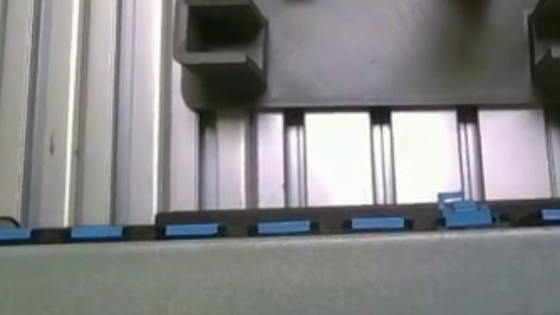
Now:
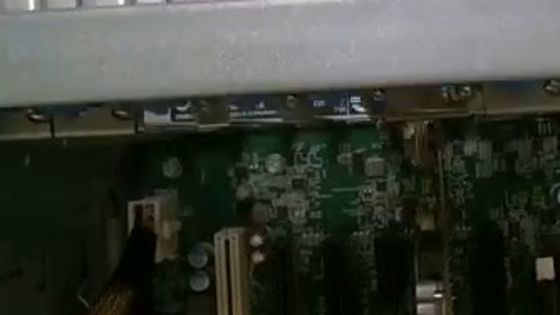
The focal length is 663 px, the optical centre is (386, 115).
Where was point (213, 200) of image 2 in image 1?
out of view
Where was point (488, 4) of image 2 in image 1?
[543, 246]
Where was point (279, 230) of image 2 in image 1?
out of view
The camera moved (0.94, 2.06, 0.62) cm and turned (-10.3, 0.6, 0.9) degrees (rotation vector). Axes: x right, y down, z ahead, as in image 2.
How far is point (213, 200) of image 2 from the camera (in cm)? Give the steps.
Same point in image 1: out of view, so can't triangulate
Depth by eye ≈ 26.5 cm
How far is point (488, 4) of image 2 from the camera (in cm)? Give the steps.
Same point in image 1: (543, 246)
Lens distortion: small
With the camera's turn undone = (543, 246) rotated by (10.3, -0.6, -0.9) degrees = (534, 123)
Disparity in y = 123 − 4 = 119 px
Pixels from centre = 123 − 115 = 8 px
Depth = (focal length × move down − pixels from centre × move ahead) / disparity = (663 × 2.06 − 8 × 0.62) / 119 = (1365.78 − 4.96) / 119 = 1360.82 / 119 = 11.4 cm
